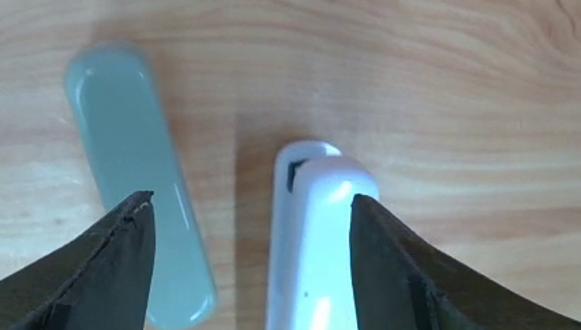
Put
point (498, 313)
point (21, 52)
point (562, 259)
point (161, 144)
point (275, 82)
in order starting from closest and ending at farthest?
point (498, 313), point (161, 144), point (21, 52), point (275, 82), point (562, 259)

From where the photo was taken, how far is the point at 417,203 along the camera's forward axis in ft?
0.889

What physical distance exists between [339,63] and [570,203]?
5.17 inches

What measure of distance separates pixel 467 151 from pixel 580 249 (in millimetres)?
78

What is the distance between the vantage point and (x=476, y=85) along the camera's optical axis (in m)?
0.268

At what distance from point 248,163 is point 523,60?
132 millimetres

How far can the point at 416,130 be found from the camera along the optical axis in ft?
0.869

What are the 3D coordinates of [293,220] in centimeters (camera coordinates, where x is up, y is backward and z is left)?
(-1.9, -21.3, -0.1)

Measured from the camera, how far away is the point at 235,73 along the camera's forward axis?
0.242 metres

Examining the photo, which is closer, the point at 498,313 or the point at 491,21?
the point at 498,313

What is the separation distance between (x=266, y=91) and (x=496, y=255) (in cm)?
13.3

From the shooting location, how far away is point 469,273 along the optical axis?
100mm

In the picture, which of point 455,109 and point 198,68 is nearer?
point 198,68

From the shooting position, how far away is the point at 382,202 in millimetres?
267

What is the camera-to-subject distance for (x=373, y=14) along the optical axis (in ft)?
0.826

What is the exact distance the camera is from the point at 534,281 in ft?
0.957

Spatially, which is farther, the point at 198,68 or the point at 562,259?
the point at 562,259

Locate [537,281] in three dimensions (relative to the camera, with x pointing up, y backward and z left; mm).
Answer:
(-55, -292, -116)

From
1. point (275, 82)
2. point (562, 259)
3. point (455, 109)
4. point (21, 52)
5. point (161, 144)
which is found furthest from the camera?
point (562, 259)

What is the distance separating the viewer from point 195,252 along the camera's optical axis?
0.208 m

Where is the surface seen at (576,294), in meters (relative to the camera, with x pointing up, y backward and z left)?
(-0.062, -0.299, -0.137)

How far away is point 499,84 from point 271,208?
116 mm

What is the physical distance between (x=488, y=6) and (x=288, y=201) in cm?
12.8
